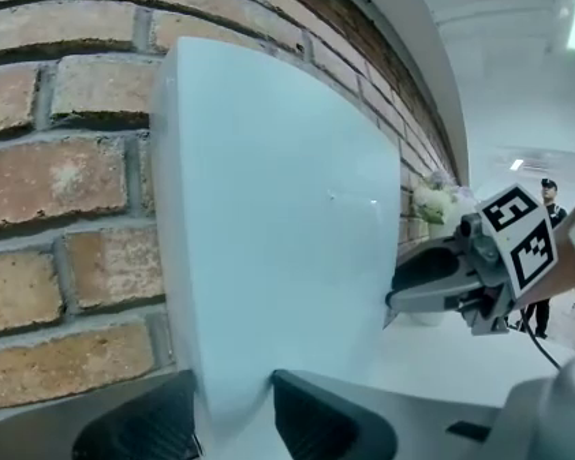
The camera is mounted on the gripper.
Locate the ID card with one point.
ID card not visible
